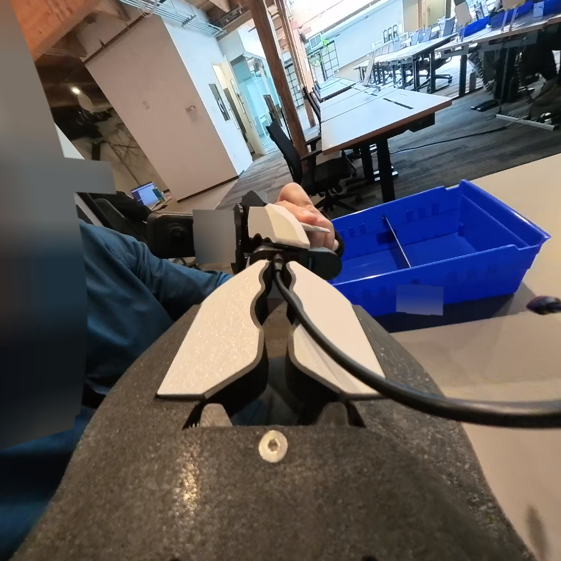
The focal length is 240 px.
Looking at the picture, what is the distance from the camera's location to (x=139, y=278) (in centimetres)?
41.9

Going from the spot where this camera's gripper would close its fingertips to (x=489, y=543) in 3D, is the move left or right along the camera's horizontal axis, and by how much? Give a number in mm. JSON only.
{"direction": "right", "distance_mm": 37}

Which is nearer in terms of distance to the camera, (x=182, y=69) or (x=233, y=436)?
(x=233, y=436)

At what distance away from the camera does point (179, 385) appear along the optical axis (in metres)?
0.066

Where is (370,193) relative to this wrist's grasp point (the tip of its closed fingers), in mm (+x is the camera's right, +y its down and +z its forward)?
(973, -934, 2399)

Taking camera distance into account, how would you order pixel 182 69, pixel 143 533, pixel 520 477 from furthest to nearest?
pixel 182 69 → pixel 520 477 → pixel 143 533

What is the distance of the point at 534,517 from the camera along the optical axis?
19.9 cm

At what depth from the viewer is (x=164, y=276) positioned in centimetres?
44.8

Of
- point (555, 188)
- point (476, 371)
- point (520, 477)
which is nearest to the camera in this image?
point (520, 477)

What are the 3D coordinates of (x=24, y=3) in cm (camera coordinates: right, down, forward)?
(-321.1, -347.1, 295.1)

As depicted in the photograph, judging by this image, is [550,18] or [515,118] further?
[515,118]

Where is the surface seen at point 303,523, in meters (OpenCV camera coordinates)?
(0.004, 0.041, 0.040)

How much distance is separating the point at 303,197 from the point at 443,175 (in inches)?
105.34

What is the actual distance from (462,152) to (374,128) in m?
1.621

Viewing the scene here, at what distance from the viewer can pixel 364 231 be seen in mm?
513

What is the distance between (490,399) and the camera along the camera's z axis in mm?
267

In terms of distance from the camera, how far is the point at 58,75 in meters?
4.385

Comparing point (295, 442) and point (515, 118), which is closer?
point (295, 442)

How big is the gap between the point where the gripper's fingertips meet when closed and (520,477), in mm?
303

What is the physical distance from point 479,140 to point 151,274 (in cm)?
341.0

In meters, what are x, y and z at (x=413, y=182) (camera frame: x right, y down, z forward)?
(1.330, -0.980, 2.347)

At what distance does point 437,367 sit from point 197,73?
6.420 meters

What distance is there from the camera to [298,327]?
8.6 centimetres

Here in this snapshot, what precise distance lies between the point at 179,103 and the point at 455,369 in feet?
20.385

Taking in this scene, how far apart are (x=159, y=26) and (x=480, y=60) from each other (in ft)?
16.728

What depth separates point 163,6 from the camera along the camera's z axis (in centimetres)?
377.4

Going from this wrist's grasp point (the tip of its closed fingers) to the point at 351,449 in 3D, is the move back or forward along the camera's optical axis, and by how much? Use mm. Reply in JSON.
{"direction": "back", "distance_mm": 95}
